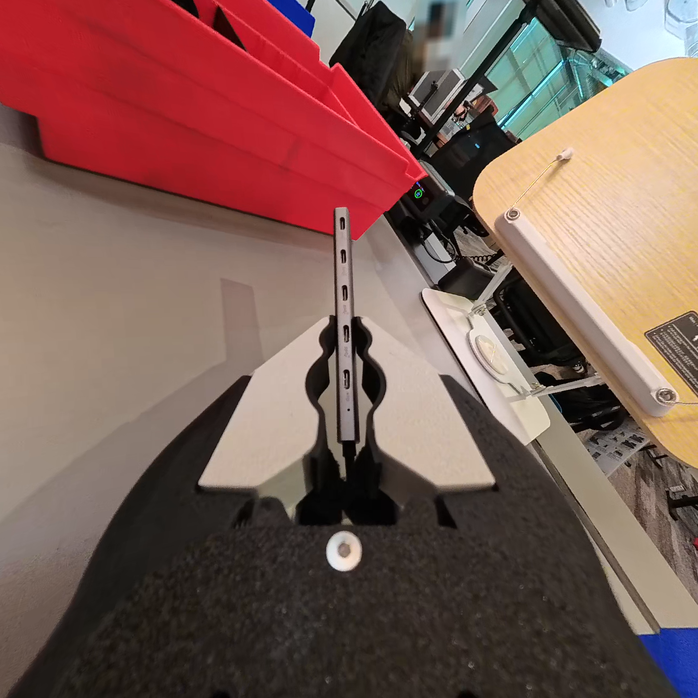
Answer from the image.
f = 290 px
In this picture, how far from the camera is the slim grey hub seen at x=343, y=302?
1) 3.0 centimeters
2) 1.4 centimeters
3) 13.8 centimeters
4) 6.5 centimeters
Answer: 3
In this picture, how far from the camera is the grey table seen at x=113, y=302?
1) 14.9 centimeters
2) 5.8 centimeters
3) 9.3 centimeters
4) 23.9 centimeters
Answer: 1
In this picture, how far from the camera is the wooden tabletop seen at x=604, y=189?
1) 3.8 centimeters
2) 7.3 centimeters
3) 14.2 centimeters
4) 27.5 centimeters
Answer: 4
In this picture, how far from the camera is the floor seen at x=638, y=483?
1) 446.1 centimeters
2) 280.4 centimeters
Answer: 2
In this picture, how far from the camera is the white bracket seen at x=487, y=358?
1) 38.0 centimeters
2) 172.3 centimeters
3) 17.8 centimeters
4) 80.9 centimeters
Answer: 1
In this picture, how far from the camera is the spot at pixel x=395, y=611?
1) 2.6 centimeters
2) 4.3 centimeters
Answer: 2
